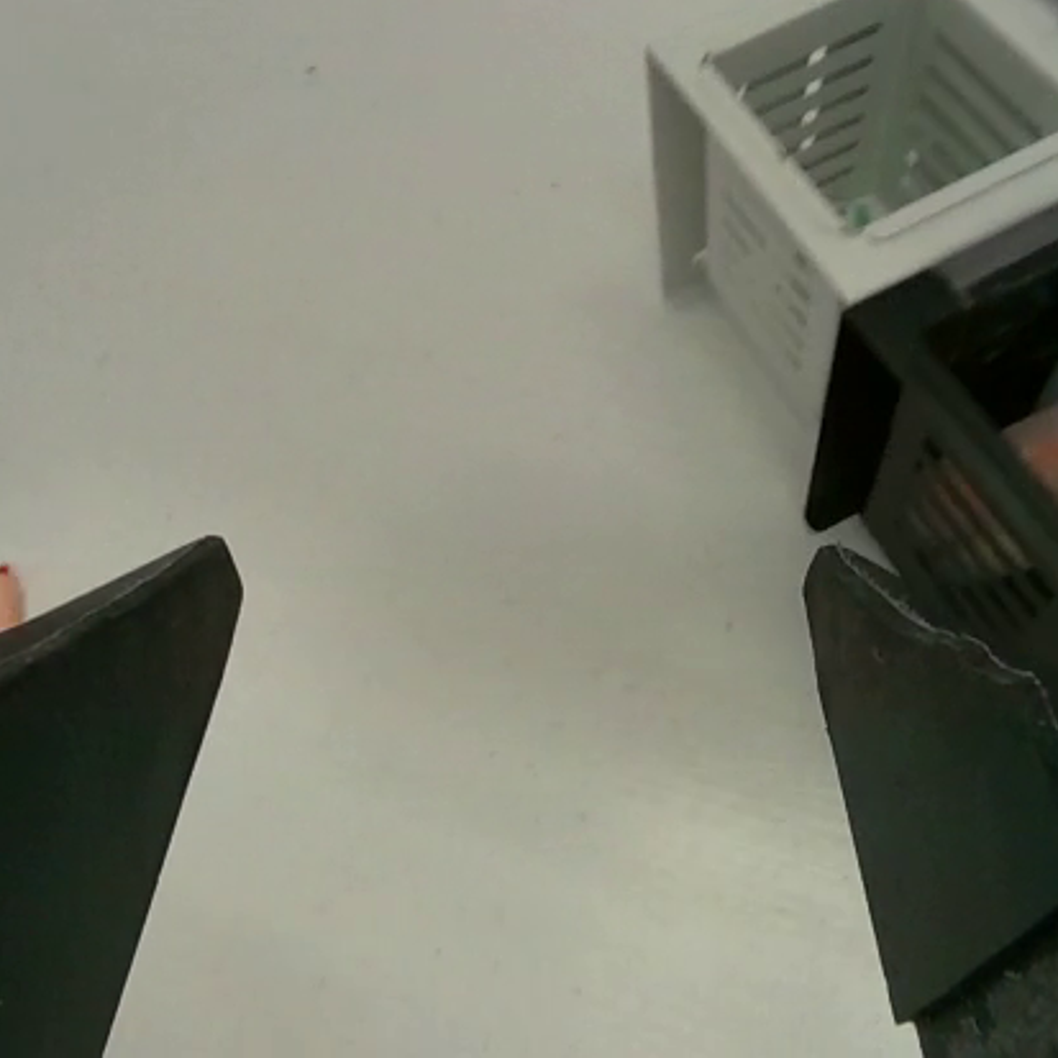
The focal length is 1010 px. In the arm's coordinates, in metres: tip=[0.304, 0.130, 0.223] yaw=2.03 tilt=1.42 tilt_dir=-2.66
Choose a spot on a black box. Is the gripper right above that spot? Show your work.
Black box: at (895, 457)
Spot straight below the gripper: (629, 825)
Error right in the image ~ 0.083 m
Error up in the image ~ 0.083 m
Image right, in the arm's axes = (cos(yaw), sin(yaw)) = (cos(2.03), sin(2.03)) = (-0.443, 0.896)
Image up, in the arm's axes = (-sin(yaw), cos(yaw)) = (-0.896, -0.443)
Move = error right * image right + error up * image up = 0.083 * (-0.443, 0.896) + 0.083 * (-0.896, -0.443) = (-0.111, 0.038) m
New position = tip + move = (0.304, 0.130) + (-0.111, 0.038) = (0.193, 0.168) m
Length of the move = sqrt((-0.111)**2 + 0.038**2) = 0.117 m
Lined up (within 0.02 m)? 0.117 >= 0.02, so no
